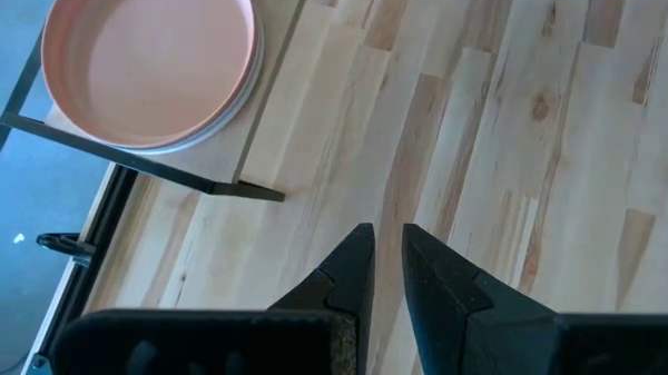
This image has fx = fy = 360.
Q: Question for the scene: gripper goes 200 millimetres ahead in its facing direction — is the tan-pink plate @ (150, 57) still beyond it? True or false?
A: true
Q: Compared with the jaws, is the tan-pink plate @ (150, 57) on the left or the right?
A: left
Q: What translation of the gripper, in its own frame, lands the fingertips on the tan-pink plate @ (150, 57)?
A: left: 205 millimetres / up: 47 millimetres / forward: 254 millimetres
